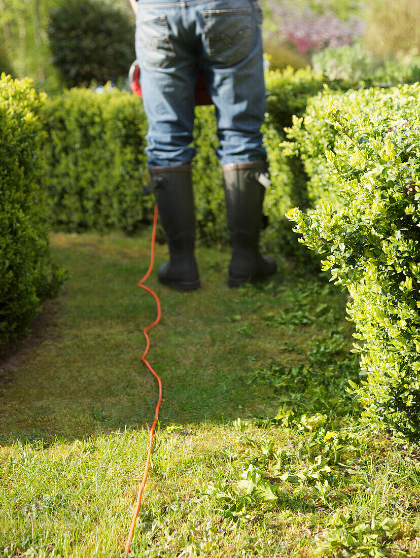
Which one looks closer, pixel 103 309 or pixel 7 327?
pixel 7 327

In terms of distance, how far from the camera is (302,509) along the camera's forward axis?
1.62 meters

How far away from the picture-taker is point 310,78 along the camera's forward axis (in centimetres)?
367

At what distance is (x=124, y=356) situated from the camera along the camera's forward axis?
103 inches

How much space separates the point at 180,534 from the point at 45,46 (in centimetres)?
1358

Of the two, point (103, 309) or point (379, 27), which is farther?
point (379, 27)

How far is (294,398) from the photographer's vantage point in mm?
2201

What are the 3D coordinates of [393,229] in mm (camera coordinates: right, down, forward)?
(576, -157, 1502)

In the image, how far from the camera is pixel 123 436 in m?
1.99

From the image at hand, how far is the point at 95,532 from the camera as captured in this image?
5.02 feet

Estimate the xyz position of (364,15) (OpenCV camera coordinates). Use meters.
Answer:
(4.31, -7.34, 13.34)

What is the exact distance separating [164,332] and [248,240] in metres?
0.89

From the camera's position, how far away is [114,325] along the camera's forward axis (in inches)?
117

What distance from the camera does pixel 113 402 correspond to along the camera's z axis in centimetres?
224

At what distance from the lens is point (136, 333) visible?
287 centimetres

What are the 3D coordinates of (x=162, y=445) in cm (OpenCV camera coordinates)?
(-19, 67, 192)

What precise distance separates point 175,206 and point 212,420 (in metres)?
1.60

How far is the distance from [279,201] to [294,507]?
2.51 metres

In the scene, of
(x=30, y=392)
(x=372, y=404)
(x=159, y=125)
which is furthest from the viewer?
(x=159, y=125)

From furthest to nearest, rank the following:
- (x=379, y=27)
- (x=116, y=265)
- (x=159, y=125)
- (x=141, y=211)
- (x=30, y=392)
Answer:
1. (x=379, y=27)
2. (x=141, y=211)
3. (x=116, y=265)
4. (x=159, y=125)
5. (x=30, y=392)

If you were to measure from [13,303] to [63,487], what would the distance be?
1068 millimetres

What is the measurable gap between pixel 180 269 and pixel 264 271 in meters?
0.61

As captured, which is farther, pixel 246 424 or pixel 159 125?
pixel 159 125
